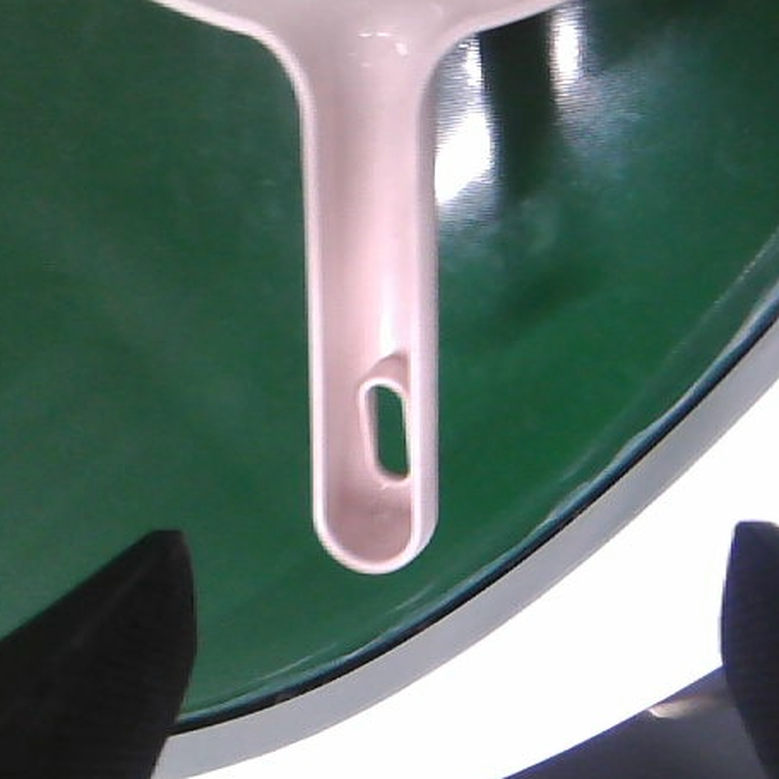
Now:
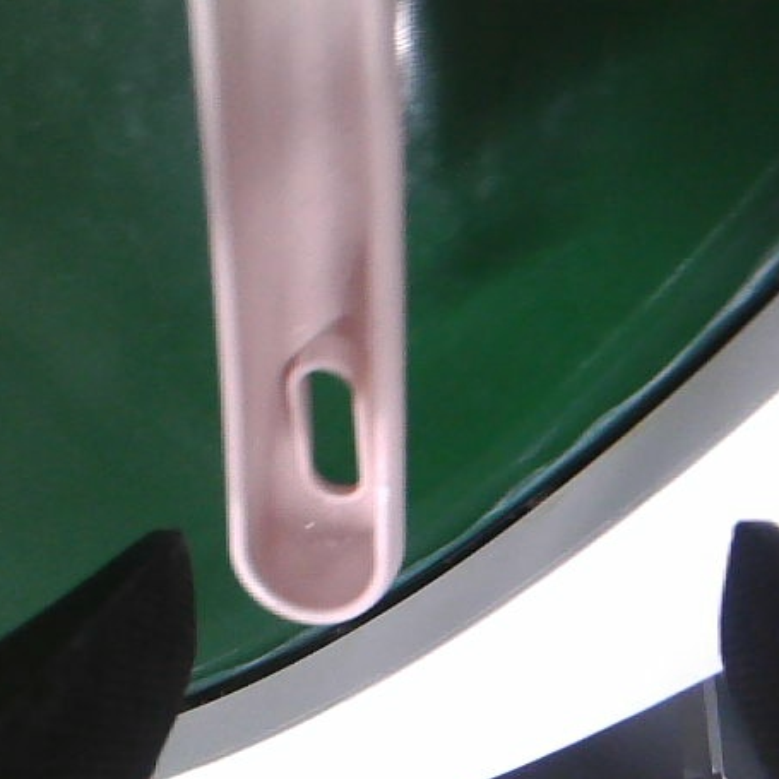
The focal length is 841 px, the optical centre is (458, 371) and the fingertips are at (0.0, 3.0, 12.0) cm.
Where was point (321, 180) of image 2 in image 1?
[387, 251]
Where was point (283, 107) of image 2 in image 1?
[365, 200]
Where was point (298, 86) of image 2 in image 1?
[376, 186]
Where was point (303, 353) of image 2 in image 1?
[371, 372]
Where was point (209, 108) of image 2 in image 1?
[312, 200]
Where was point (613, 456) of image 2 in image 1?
[639, 468]
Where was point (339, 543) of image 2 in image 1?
[392, 516]
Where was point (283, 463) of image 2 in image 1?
[354, 453]
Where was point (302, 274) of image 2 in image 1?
[372, 315]
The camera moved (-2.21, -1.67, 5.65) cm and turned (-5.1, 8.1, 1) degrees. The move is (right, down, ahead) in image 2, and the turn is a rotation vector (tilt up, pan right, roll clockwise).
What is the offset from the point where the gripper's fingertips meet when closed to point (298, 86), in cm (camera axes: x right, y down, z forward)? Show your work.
Same point in image 1: (376, 186)
Lens distortion: small
Corrected for the turn = (376, 186) rotated by (5.1, -8.1, -1) degrees = (246, 103)
Disparity in x = 246 - 298 = -52 px
Pixels from centre = 246 - 458 = -212 px
Depth = (focal length · move right - pixels from centre · move ahead) / disparity = (841 · (-2.21) - (-212) · 5.65) / (-52) = (-1858.61 - (-1197.8)) / (-52) = -660.81 / (-52) = 12.7 cm
Right of the camera = (x - centre x) · depth / focal length = (298 - 458) · 12.7 / 841 = -2.4 cm
Down from the camera = (y - centre y) · depth / focal length = (86 - 371) · 12.7 / 841 = -4.3 cm
From the fingertips = (right, down, depth) - fingertips = (-2.4, -4.3, 12.7) - (0.0, 3.0, 12.0) = (-2.4, -7.3, 0.7) cm
Between the fingers? no
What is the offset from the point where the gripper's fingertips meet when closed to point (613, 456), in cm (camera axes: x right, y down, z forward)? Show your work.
Same point in image 1: (639, 468)
Lens distortion: small
Corrected for the turn = (639, 468) rotated by (5.1, -8.1, -1) degrees = (518, 389)
Disparity in x = 518 - 613 = -95 px
Pixels from centre = 518 - 458 = 60 px
Depth = (focal length · move right - pixels from centre · move ahead) / disparity = (841 · (-2.21) - 60 · 5.65) / (-95) = (-1858.61 - 339) / (-95) = -2197.61 / (-95) = 23.1 cm
Right of the camera = (x - centre x) · depth / focal length = (613 - 458) · 23.1 / 841 = 4.3 cm
Down from the camera = (y - centre y) · depth / focal length = (456 - 371) · 23.1 / 841 = 2.3 cm
From the fingertips = (right, down, depth) - fingertips = (4.3, 2.3, 23.1) - (0.0, 3.0, 12.0) = (4.3, -0.7, 11.1) cm
Between the fingers? no
